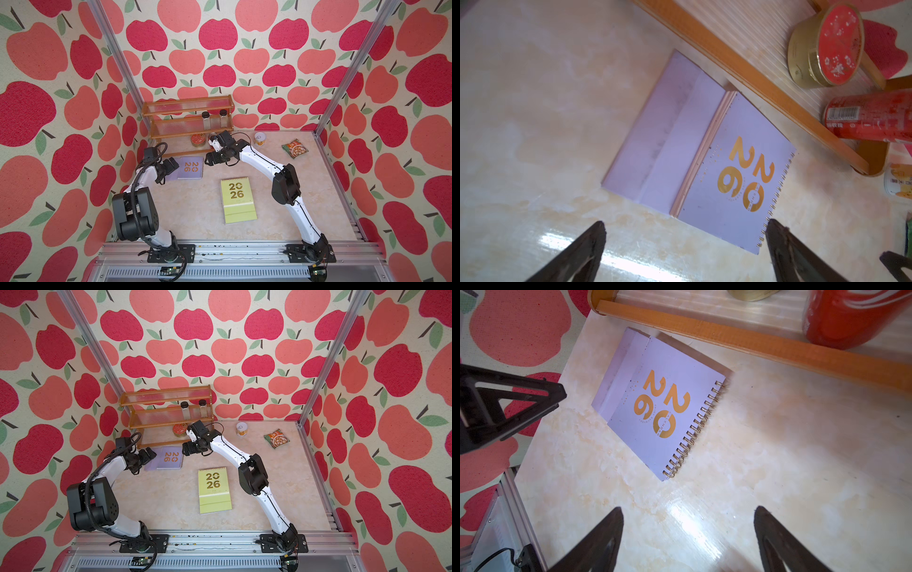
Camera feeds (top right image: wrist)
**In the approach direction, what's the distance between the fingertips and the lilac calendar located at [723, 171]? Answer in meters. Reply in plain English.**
0.085 m or so.

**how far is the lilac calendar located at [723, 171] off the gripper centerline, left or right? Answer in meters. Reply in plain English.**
Close to 0.047 m to the right.

